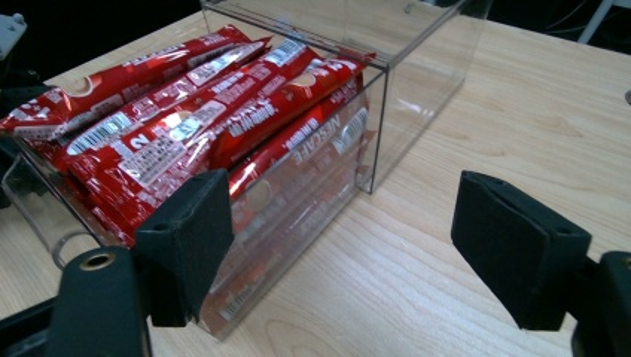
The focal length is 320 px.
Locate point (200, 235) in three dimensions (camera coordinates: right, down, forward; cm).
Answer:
(-2.7, 1.3, 7.6)

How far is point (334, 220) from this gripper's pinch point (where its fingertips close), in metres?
0.127

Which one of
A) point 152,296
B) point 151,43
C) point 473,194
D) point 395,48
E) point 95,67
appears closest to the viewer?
point 152,296

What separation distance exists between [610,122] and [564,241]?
32.3 centimetres

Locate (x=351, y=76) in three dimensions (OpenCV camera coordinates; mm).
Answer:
(20, -56, 177)

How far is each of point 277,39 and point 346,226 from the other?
0.444 ft

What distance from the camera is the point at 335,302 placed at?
198 mm

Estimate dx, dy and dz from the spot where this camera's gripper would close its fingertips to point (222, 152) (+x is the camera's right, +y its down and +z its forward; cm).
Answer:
(-4.7, -1.7, 2.2)

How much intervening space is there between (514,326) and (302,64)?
19.7cm

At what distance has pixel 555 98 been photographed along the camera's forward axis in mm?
317

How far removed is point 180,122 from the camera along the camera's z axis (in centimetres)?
15.2

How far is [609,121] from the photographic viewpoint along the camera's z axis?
0.293 meters

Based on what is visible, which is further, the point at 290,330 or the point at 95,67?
the point at 95,67

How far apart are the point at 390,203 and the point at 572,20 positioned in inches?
73.60

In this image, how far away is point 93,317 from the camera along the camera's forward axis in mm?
49

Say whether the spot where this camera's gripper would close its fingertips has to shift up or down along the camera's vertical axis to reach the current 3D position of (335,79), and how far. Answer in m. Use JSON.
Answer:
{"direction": "up", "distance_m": 0.058}

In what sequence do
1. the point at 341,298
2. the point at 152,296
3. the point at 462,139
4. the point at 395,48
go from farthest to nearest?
the point at 395,48, the point at 462,139, the point at 341,298, the point at 152,296

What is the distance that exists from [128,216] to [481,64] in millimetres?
376

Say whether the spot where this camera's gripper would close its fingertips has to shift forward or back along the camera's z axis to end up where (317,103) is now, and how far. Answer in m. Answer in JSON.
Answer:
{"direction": "forward", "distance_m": 0.055}

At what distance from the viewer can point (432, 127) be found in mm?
297

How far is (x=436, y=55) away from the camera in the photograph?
0.223m

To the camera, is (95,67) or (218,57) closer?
(218,57)

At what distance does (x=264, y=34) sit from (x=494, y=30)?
34.0 centimetres

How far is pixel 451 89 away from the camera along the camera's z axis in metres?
0.308

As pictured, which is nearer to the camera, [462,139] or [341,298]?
[341,298]

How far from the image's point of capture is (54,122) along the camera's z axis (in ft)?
0.539

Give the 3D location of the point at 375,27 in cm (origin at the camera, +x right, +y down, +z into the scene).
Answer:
(6.8, -16.9, 36.1)
